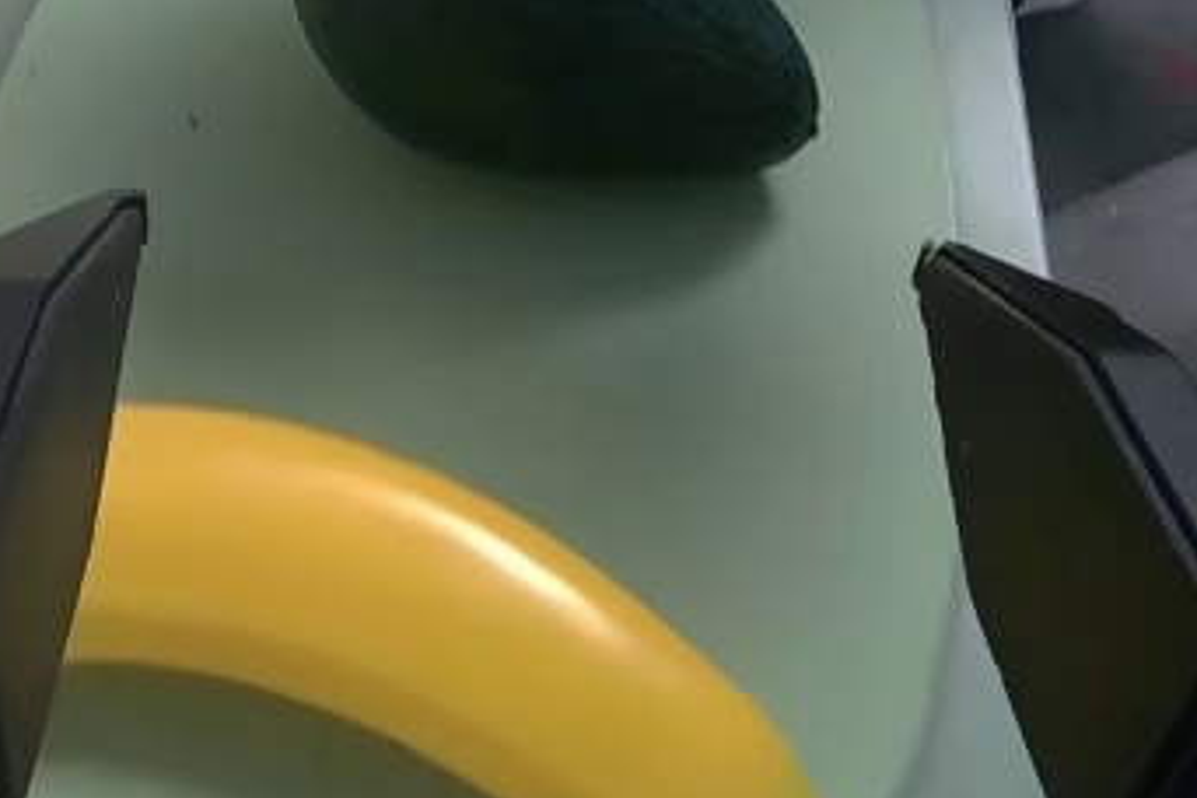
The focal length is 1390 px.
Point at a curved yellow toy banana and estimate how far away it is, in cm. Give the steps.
Position in the image: (302, 565)
Opposite edges: (427, 757), (511, 516)
Apparent size = √((511 - 427)² + (757 - 516)²) = 255 px
Physical size ≈ 3.2 cm
Distance = focal length × physical size / apparent size = 1390 × 3.2 / 255 = 17.4 cm
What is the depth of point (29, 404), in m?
0.092
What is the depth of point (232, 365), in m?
0.239
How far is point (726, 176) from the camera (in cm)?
26.5
